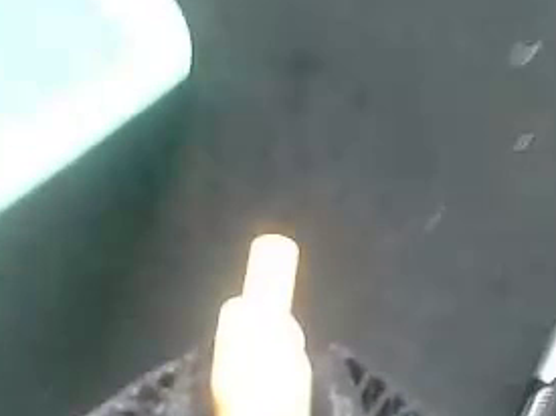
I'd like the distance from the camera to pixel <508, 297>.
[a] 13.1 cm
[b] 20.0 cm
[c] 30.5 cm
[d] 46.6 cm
c
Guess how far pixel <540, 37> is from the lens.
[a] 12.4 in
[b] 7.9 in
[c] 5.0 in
a
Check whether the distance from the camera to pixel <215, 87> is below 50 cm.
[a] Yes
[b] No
a
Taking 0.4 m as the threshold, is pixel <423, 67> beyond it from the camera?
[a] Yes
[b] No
b
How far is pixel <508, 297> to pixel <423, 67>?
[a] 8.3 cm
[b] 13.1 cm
a
